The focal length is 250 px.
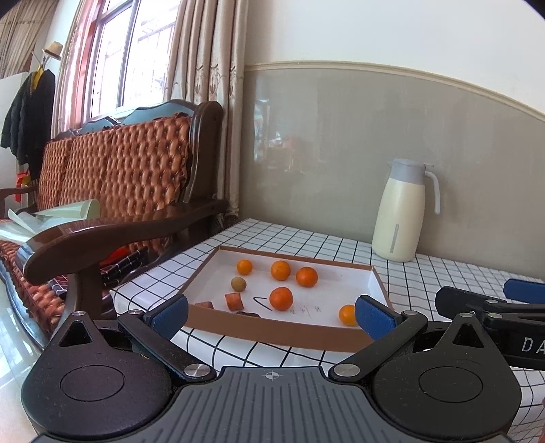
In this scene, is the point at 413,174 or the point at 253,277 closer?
the point at 253,277

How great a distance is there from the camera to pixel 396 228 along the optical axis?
0.605 m

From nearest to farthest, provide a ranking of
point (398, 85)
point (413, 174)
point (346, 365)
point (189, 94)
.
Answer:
point (346, 365), point (413, 174), point (398, 85), point (189, 94)

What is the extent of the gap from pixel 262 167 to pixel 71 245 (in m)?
0.656

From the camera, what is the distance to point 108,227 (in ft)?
1.408

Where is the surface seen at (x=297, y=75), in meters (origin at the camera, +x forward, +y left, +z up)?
(0.718, -0.083, 0.529)

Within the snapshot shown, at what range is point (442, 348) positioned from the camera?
62mm

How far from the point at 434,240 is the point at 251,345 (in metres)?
0.663

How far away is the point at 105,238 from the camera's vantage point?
1.393 feet

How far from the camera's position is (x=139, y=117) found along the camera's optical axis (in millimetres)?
857

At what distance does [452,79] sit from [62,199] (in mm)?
1828

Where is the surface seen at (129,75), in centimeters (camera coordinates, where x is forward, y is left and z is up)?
(113.7, 86.4, 96.8)

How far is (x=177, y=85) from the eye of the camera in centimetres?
79.2

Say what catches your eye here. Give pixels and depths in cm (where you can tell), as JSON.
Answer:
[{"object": "black-and-white checked tablecloth", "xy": [426, 273], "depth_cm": 57.9}, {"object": "grey lid", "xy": [407, 171], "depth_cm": 56.8}, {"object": "white floor", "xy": [12, 335]}, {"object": "small olive-brown round fruit", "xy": [238, 284], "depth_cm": 44.9}, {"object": "reddish-brown chunk", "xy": [233, 302], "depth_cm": 39.4}]

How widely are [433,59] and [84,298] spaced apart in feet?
3.716

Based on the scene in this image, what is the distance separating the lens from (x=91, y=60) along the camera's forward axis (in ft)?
4.008

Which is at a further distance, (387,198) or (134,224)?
(387,198)

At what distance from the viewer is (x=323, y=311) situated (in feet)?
1.369
